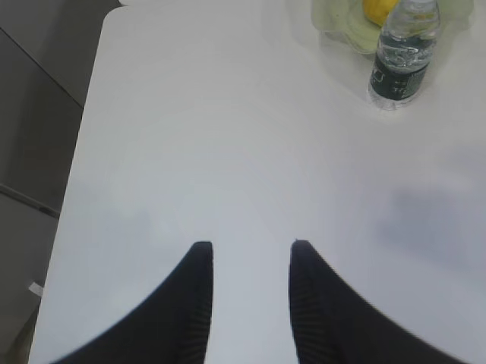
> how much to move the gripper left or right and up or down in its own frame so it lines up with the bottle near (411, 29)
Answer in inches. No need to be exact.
6 inches right and 3 inches up
